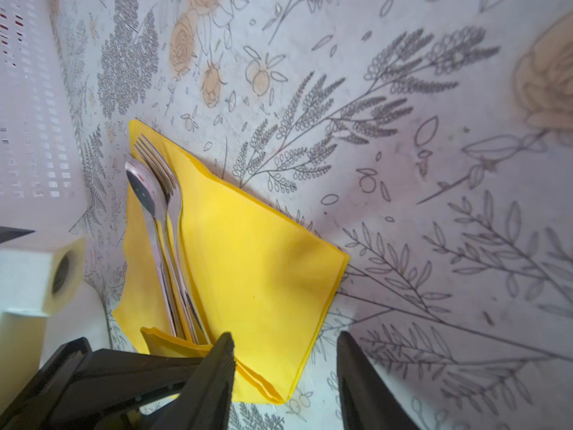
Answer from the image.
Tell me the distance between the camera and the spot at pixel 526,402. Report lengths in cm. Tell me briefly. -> Maybe 6.9 cm.
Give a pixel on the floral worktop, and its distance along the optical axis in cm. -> 466,223, 7.2 cm
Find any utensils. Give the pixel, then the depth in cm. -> 174,209, 17.0 cm
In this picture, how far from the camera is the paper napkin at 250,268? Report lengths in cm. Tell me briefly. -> The camera is 12.8 cm from the paper napkin at 250,268.
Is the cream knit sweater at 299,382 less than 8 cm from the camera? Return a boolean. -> This image doesn't seem to have a cream knit sweater in it.
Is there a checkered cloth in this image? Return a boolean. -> False
